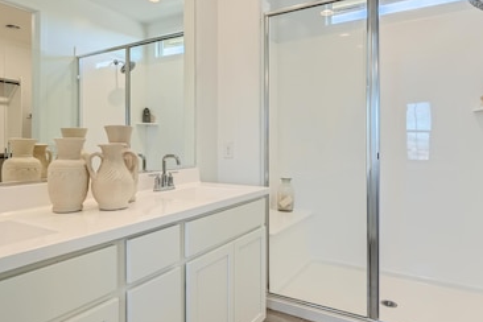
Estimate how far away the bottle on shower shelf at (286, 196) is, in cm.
298.0
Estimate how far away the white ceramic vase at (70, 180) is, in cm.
125.8
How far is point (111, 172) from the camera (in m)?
1.327
